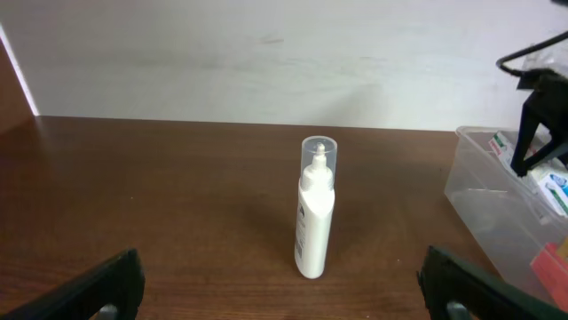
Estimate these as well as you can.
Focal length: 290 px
- Which way should I slide the crop box to centre the container at [513, 223], left or right?
- right
- If the robot shifts sideways to the camera's left, does it go away from or toward the container at [513, 223]?
- away from
